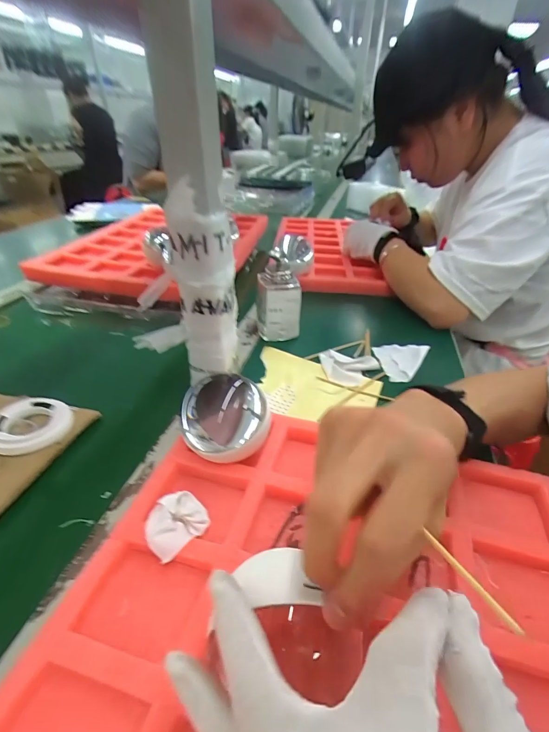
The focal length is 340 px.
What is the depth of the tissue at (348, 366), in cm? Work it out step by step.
Endpoints: (318, 358), (379, 367)
Actual size: about 8.3 cm
Size in pixels = sqrt((379 - 318)^2 + (367 - 358)^2) = 62 px
Distance from the camera = focal length * actual size / size in pixels = 340 * 8.3 / 62 = 45.5 cm
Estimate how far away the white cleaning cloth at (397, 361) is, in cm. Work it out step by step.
Endpoints: (371, 348), (429, 349)
Actual size: about 8.1 cm
Size in pixels = sqrt((429 - 371)^2 + (349 - 348)^2) = 58 px
Distance from the camera = focal length * actual size / size in pixels = 340 * 8.1 / 58 = 47.5 cm
